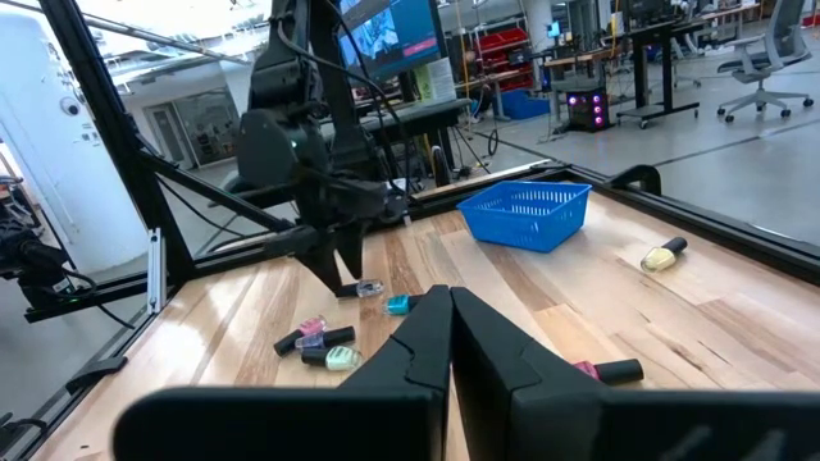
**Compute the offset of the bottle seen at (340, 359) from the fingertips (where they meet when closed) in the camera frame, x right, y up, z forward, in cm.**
(-8.0, -10.5, 29.0)

